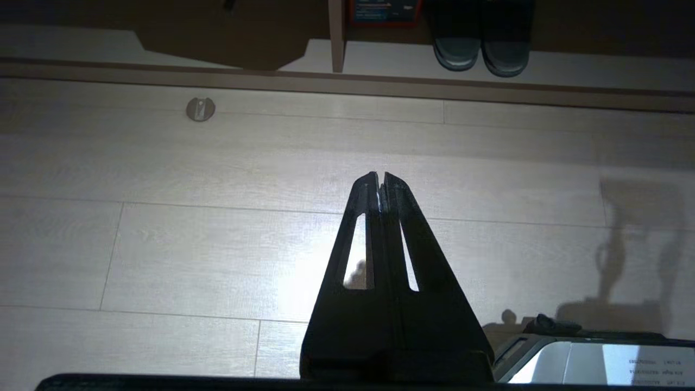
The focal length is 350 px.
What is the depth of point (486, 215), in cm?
67.2
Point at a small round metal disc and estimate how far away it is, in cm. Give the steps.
Pixel: (201, 106)
Endpoints: (186, 109), (214, 109)
Apparent span = 214 - 186 = 28 px
Physical span: about 5.8 cm
Distance from the camera = focal length * physical span / apparent span = 350 * 5.8 / 28 = 72.5 cm
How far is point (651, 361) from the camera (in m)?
0.38
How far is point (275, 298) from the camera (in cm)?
63.0
